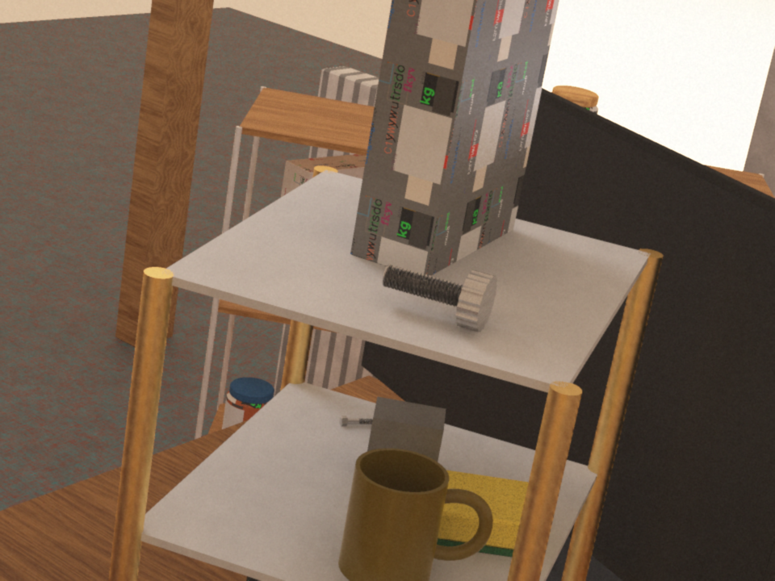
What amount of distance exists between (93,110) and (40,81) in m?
0.370

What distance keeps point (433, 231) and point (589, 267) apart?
156 mm

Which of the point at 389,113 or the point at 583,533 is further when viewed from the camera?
the point at 583,533

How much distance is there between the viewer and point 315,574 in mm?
1081

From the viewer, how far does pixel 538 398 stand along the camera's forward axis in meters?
1.476

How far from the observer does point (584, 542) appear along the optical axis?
131.9 centimetres

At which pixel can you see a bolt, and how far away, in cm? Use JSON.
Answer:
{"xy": [353, 421], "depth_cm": 130.4}

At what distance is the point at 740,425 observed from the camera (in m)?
1.259

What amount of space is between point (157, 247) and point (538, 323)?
2.598 meters

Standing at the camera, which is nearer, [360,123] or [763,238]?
[763,238]

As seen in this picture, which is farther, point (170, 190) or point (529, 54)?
point (170, 190)

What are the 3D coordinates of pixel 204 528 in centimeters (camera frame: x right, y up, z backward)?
(-13.0, -17.0, -111.3)

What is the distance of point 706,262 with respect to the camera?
1.279 m

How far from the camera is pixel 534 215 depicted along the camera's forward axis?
57.69 inches

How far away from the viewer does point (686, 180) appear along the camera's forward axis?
50.91 inches

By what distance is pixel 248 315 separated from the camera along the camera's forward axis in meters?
2.414

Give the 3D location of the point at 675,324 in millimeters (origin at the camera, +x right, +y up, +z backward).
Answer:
(242, -29, -1315)

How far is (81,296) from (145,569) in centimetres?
251.5
